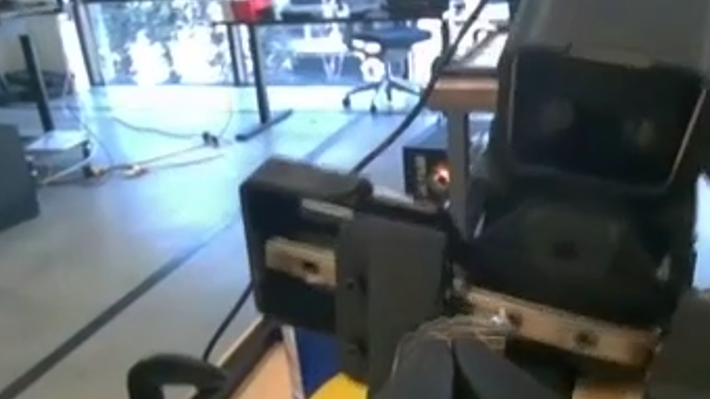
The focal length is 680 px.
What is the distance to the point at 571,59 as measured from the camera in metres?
0.15

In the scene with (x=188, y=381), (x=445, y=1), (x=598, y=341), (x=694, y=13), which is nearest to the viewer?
(x=694, y=13)

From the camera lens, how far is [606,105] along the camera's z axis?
0.15 m

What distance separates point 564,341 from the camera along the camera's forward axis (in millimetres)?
174

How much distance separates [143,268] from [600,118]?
9.821 ft

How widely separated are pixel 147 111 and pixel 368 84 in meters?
1.68

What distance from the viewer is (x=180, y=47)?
5.23 metres

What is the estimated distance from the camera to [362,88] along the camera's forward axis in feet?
15.29

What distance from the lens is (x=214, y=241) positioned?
3.17 m

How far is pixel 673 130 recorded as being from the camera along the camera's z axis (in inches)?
5.98

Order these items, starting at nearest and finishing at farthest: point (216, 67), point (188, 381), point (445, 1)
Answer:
point (188, 381), point (445, 1), point (216, 67)

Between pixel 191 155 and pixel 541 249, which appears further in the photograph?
pixel 191 155

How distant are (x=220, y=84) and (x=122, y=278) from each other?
2.60 meters

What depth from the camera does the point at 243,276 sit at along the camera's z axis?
2812mm

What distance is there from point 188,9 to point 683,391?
535.0 cm

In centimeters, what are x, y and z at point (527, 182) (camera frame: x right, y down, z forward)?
(4.5, -0.4, 17.5)

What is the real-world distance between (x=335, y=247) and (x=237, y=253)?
9.481ft

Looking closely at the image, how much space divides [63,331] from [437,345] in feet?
8.85

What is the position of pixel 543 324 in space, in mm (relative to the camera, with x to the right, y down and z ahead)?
(50, 33, 175)

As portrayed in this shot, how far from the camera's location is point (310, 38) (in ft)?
15.81

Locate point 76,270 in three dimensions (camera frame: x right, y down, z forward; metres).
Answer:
(-1.218, 0.314, 3.010)

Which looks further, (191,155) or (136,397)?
(191,155)

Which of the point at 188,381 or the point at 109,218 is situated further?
the point at 109,218
